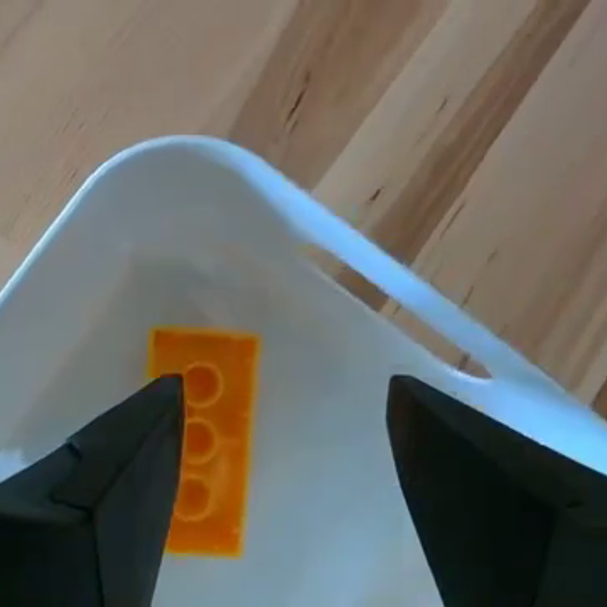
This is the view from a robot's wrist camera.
Which side, left or right, should the arm veer to deliberately nudge the white tray at column 171, row 245?
left
Sliding the white tray at column 171, row 245 straight sideways out of the frame, which way is the shorter trip, left or right?
left
